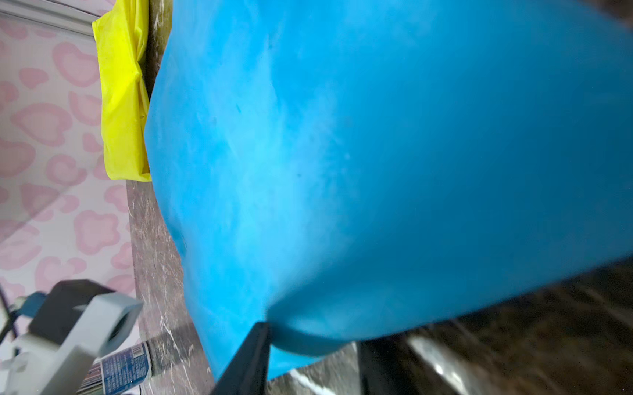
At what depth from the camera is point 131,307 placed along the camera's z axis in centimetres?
16.3

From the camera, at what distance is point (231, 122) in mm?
104

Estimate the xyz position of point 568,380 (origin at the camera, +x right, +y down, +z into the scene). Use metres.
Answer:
(0.058, 0.039, 0.059)

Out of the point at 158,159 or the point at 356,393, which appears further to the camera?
the point at 158,159

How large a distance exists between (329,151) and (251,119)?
39 mm

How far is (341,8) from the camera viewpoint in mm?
62

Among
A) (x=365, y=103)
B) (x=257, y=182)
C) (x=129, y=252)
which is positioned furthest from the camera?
(x=129, y=252)

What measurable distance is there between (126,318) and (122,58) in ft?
0.90

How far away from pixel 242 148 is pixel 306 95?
0.04m

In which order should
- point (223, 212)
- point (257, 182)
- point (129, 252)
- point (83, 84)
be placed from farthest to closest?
point (129, 252) > point (83, 84) > point (223, 212) > point (257, 182)

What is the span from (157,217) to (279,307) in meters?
0.31

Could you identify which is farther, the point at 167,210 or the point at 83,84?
the point at 83,84

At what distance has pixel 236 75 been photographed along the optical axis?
9.8 centimetres

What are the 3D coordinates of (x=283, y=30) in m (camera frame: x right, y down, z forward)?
(-0.010, -0.048, 0.076)

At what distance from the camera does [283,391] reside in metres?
0.15

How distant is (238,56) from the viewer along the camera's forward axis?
0.10 metres

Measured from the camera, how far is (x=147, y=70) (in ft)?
0.97

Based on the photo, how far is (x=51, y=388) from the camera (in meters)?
0.13

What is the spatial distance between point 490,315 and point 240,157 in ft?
0.32

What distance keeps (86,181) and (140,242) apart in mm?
201

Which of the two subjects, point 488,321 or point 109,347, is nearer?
point 488,321

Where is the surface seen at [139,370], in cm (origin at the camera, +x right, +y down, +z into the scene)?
(-4.9, 4.5, 6.8)

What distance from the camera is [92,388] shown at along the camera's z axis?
407 mm
